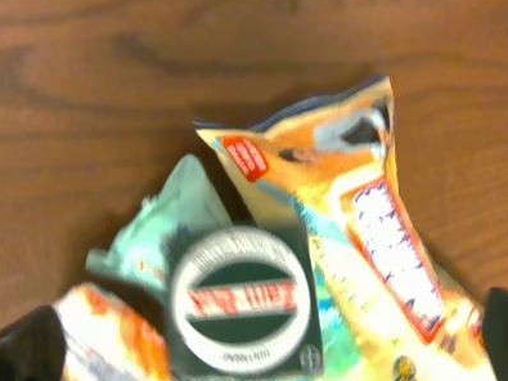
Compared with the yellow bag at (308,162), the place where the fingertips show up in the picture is lower.
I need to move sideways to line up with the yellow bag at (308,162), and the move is 2.3 centimetres to the right.
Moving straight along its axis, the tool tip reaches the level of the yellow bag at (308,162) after 12.9 centimetres.
